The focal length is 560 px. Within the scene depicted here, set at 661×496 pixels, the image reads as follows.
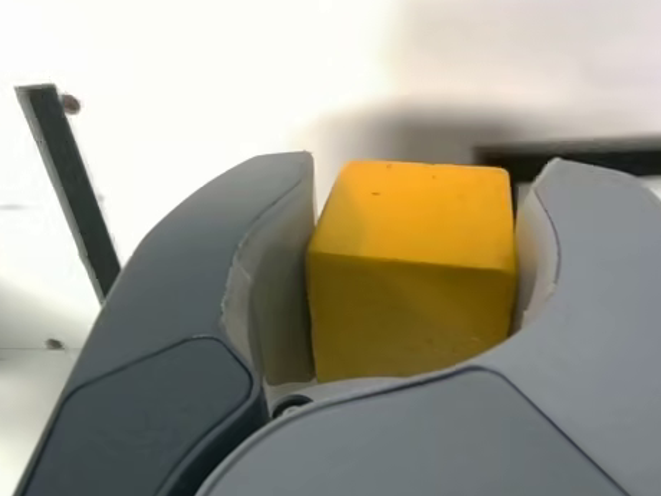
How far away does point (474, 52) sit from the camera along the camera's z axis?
0.665 feet

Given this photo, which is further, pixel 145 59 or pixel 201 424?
pixel 145 59

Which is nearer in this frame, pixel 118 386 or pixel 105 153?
pixel 118 386

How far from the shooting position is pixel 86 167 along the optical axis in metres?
0.250

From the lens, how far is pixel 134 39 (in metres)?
0.215

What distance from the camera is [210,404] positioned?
0.222 feet

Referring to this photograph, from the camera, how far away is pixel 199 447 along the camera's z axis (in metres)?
0.064

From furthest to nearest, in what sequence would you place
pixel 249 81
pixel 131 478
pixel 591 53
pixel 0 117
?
pixel 0 117 → pixel 249 81 → pixel 591 53 → pixel 131 478

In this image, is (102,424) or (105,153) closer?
(102,424)

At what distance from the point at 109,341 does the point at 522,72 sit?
18.1 cm

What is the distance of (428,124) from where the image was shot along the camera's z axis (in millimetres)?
220

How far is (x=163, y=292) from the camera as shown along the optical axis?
3.27 inches

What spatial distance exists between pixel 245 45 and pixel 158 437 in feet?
0.584

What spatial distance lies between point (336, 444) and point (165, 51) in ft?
0.648

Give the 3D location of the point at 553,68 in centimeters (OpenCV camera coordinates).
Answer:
(8.2, -6.6, 20.2)

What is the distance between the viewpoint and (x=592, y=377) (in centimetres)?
6.2

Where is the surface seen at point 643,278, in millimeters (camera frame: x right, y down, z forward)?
(41, 4, 74)

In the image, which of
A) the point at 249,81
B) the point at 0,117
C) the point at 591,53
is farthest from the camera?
the point at 0,117

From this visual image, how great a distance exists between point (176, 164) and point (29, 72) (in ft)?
0.236

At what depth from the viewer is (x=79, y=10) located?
0.694 feet

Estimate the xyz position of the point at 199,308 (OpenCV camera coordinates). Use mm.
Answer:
(-19, 8, 80)

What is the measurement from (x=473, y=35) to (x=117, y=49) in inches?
5.48

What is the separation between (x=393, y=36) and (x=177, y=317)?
0.158 meters
